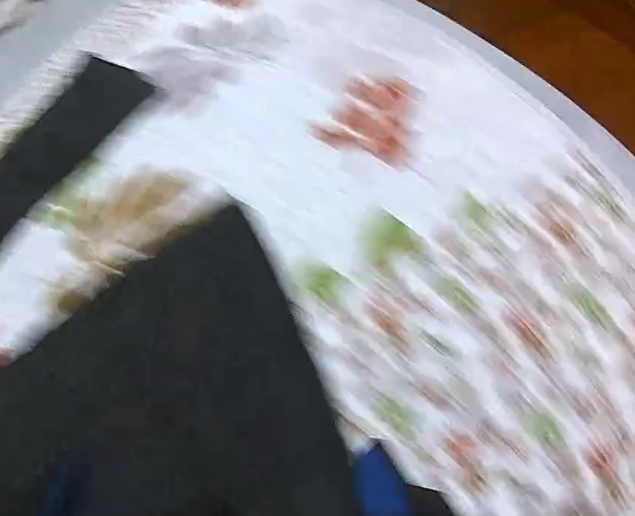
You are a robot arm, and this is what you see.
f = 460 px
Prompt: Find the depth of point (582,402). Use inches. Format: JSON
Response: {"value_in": 6}

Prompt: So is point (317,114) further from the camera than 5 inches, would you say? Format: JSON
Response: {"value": true}

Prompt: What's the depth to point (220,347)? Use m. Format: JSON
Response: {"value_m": 0.20}

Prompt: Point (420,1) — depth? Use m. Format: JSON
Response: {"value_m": 1.23}

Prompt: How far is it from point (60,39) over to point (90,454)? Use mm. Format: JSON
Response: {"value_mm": 737}

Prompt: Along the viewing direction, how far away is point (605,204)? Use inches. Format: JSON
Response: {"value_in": 8}

